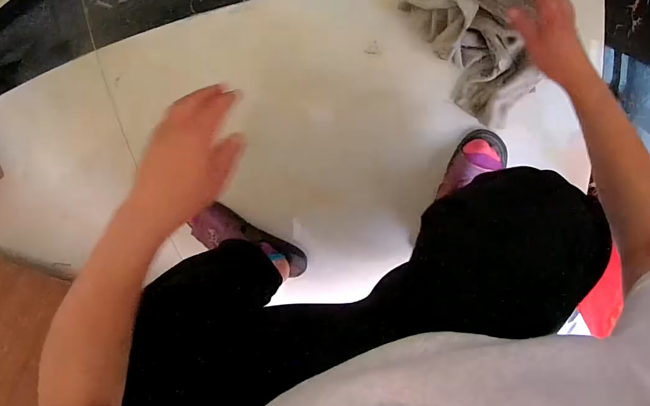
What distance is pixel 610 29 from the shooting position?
40.2 cm

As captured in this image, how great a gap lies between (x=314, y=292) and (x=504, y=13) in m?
0.51

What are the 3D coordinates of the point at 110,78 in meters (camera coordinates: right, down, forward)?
(-0.372, -0.200, 0.546)

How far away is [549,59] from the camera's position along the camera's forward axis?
33.1 cm

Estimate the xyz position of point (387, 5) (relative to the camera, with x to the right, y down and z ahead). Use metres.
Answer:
(0.079, -0.256, 0.440)

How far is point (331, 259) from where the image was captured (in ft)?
2.28

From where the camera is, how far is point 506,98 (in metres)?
0.47

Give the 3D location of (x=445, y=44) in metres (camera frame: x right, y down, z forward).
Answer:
(0.146, -0.194, 0.419)

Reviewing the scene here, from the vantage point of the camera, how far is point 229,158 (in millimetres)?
316

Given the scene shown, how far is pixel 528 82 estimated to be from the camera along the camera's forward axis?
0.45 metres

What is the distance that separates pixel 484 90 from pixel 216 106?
367mm

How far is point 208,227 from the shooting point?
639 mm

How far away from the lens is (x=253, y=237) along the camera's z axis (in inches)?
25.72

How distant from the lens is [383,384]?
0.784ft
